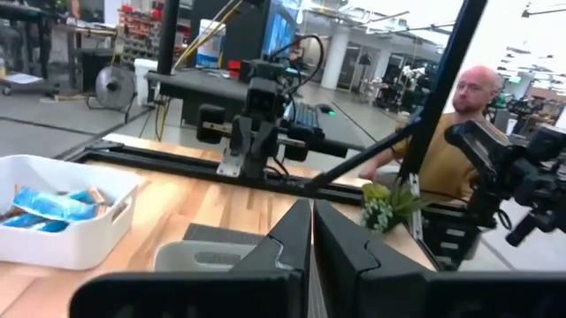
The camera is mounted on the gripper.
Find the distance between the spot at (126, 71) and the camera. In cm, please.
353.8 centimeters
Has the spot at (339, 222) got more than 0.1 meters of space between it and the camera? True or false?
false
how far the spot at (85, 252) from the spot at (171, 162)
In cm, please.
33.4 centimeters
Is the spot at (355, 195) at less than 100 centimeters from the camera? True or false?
true
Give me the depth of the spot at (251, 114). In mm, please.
467 millimeters
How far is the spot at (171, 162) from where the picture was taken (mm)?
664 millimeters
